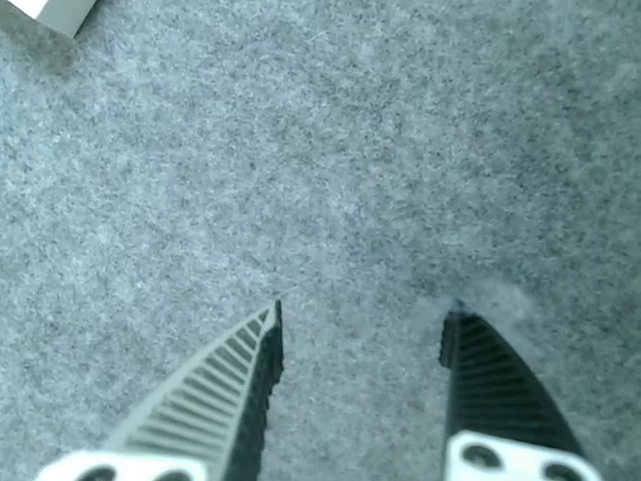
Q1. Between the point at 552,170 and the point at 182,379, which is nearer the lens? Use a full sentence.
A1. Comparing the point at 182,379 and the point at 552,170, the smaller distance from the camera belongs to the point at 182,379.

Q2. What's the range from the camera to the point at 259,306? Use a full sentence.
A2. Relative to the camera, the point at 259,306 sits at a depth of 18.0 centimetres.

Q3. The point at 236,348 vs the point at 115,115, which is nearer the lens? Use a full sentence.
A3. Between the point at 236,348 and the point at 115,115, the one more in the foreground is the point at 236,348.

Q4. What's the depth of the point at 232,213 in this frame? Use a full sentence.
A4. The point at 232,213 lies at roughly 17.6 centimetres from the camera.

Q5. Where along the depth axis is the point at 493,67, counting from the camera? Use a full sentence.
A5. The camera sees the point at 493,67 at a depth of 16.2 centimetres.

Q6. How far apart are the point at 115,115 and the point at 182,379 in real space, point to point? Use a full sentence.
A6. In the real scene, the point at 115,115 and the point at 182,379 are separated by 12.0 centimetres, point to point.

